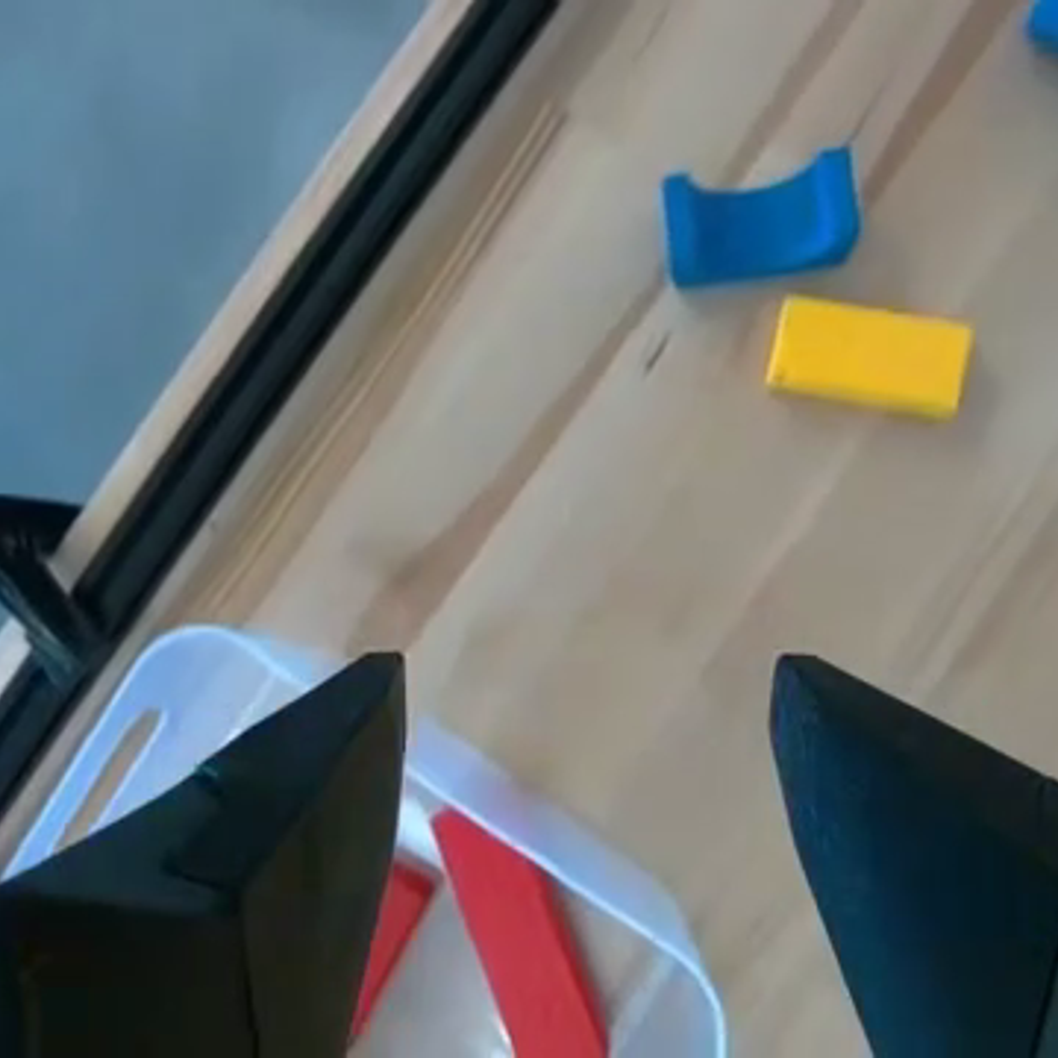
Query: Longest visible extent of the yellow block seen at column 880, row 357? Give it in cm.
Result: 6.0cm
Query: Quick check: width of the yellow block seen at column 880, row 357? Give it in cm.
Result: 3.1cm
